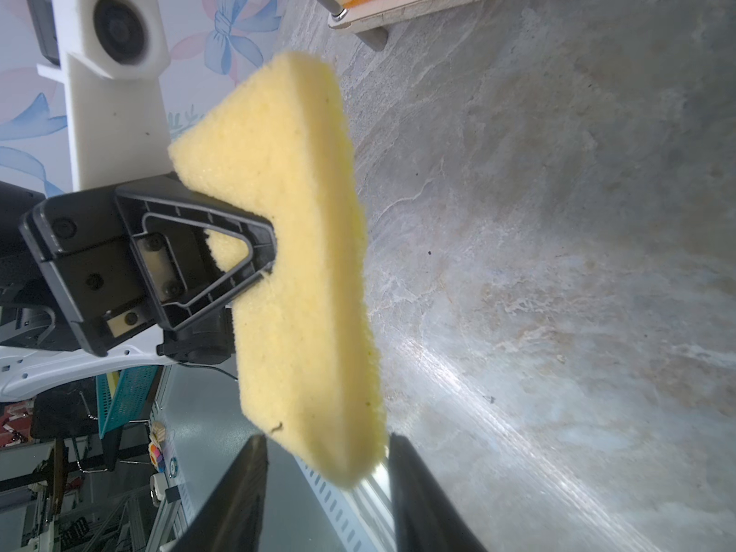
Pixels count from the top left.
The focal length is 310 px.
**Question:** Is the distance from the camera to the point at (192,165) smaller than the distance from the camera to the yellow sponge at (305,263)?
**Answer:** no

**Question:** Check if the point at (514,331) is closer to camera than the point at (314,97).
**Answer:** no

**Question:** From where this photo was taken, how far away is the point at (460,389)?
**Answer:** about 0.283 m

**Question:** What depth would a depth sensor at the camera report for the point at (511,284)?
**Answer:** about 0.266 m

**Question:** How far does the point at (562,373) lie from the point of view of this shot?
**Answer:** about 0.241 m

